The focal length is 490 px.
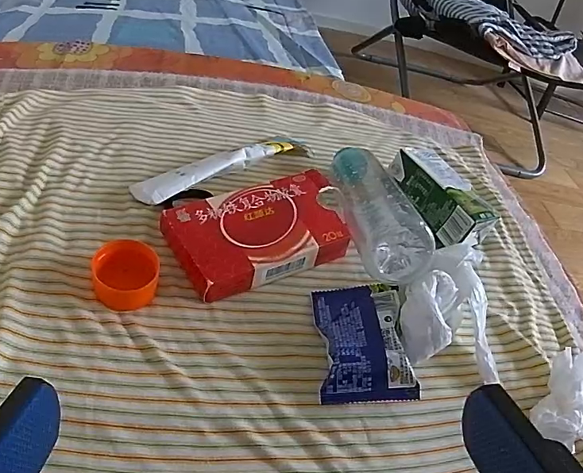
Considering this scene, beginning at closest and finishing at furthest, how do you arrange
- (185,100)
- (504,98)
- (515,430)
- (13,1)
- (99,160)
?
(515,430) < (99,160) < (185,100) < (13,1) < (504,98)

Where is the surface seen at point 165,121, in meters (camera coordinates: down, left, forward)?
(-0.120, 0.128, 0.483)

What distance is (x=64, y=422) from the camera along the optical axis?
0.807 feet

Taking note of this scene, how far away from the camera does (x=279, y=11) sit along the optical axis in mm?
985

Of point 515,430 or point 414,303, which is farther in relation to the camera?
point 414,303

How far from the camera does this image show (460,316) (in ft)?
1.198

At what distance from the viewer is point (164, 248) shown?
361 mm

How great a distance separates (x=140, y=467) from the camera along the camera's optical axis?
9.58 inches

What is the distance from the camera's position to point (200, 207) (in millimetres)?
368

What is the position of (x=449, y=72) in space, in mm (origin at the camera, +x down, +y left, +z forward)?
(-679, -661, 1884)

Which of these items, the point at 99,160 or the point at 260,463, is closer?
the point at 260,463

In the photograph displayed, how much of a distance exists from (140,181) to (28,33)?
1.615 ft

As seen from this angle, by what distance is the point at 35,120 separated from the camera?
43.2 centimetres

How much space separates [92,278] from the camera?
0.991 feet

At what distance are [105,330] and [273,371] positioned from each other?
0.113m

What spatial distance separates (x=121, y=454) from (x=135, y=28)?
2.368 feet

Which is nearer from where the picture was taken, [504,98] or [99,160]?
[99,160]

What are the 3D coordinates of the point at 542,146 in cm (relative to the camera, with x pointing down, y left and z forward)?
(-28.9, -80.7, 140.7)

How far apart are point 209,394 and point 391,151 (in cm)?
37.4

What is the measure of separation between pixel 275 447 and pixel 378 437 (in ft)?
0.231

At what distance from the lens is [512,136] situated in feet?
5.220

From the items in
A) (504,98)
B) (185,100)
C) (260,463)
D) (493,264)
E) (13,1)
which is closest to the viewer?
(260,463)

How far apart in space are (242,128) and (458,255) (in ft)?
0.865
